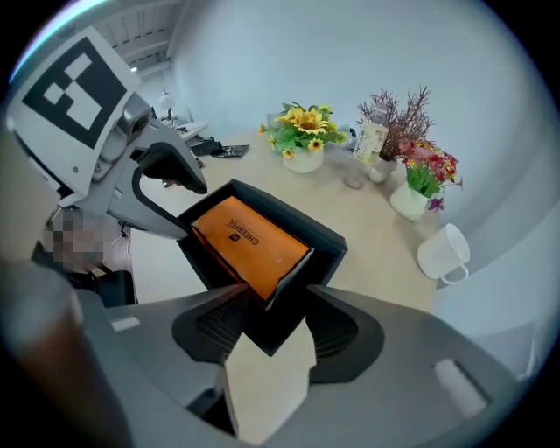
Prompt: Going by depth from the camera, is the spot at (x=360, y=165) the nearer one relative to the container at pixel (x=306, y=222)?
Response: No

Prompt: What's the camera's distance to the pack at pixel (x=248, y=241)? Tell me briefly.
Response: Roughly 0.136m from the viewpoint.

Prompt: How far off is the spot at (x=296, y=216) from whoever took this picture? Tell me briefly.
Response: The camera is 0.162m from the spot at (x=296, y=216).

Prompt: Guess how far the spot at (x=324, y=237) is from the lens. Tell me briefly.
Response: Somewhere near 0.144m.

